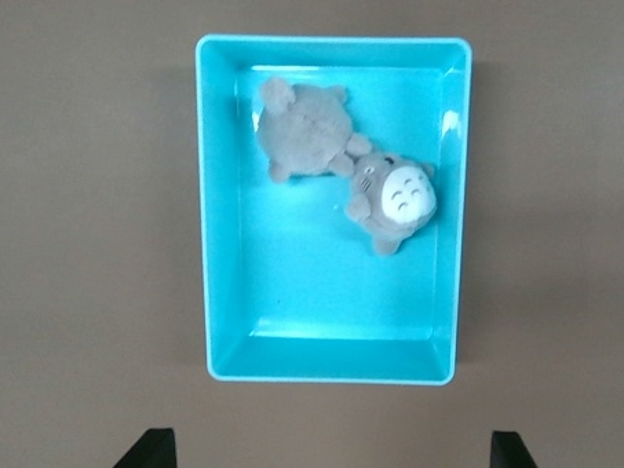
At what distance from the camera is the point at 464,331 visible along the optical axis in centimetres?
60.1

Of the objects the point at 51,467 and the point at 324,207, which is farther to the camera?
the point at 51,467

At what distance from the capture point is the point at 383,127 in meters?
0.58

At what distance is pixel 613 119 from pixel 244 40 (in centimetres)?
39.0

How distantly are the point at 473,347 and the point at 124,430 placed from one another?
0.43 m

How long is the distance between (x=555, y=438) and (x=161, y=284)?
1.650ft

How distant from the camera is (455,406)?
0.61 meters

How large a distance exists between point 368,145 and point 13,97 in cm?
39.1

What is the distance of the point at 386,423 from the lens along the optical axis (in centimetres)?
62.7

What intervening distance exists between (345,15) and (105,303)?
42.0 cm

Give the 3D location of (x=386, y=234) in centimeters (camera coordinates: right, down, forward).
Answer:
(7.6, 0.1, 53.8)

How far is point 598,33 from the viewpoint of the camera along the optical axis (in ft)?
1.77

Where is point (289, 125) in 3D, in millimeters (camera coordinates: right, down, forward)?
(-20, -103, 522)

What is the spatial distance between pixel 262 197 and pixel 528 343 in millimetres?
348

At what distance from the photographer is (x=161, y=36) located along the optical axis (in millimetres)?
592

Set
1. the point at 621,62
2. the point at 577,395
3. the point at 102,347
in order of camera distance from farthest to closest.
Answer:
1. the point at 102,347
2. the point at 577,395
3. the point at 621,62

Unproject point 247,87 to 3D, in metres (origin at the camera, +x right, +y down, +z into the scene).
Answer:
(-0.068, -0.157, 0.591)

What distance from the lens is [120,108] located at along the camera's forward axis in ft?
1.99

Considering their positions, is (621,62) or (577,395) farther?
(577,395)

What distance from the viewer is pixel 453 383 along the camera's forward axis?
611 millimetres

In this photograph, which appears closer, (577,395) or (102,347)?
(577,395)

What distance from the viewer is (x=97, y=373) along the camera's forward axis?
65.7 cm

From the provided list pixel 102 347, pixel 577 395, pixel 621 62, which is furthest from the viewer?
pixel 102 347
